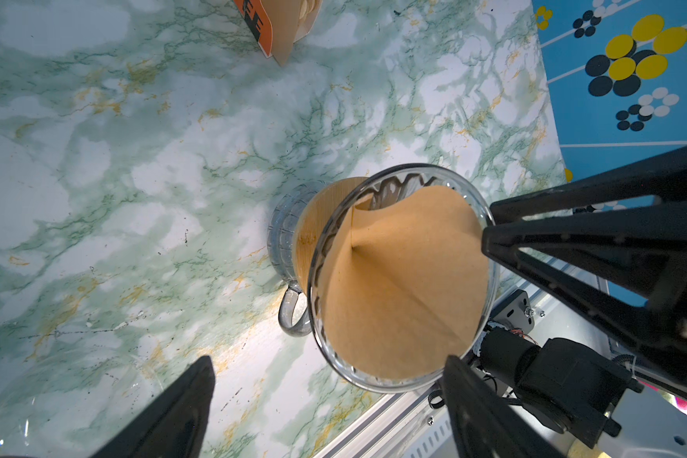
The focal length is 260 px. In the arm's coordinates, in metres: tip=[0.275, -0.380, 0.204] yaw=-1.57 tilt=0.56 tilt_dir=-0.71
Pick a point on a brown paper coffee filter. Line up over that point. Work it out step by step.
Brown paper coffee filter: at (403, 285)
Spot straight below the gripper: (253, 261)
Offset right in the image ≈ 0.075 m
Offset up in the image ≈ 0.007 m (measured parallel to the ground, though from here the point appears below the landing spot)
Image right, in the arm's axes = (cos(yaw), sin(yaw)) = (cos(-1.57), sin(-1.57)) = (0.001, -1.000)
Image up, in the arm's axes = (-sin(yaw), cos(yaw)) = (1.000, 0.001)
Move = offset right × image right + offset up × image up = 0.075 × (0.001, -1.000) + 0.007 × (1.000, 0.001) = (0.007, -0.075) m
New position = tip + move = (0.275, -0.380) + (0.007, -0.075) = (0.282, -0.455) m
Distance to move = √(0.007² + (-0.075)²) = 0.075 m
Already lined up (within 0.02 m)? 0.075 ≥ 0.02, so no
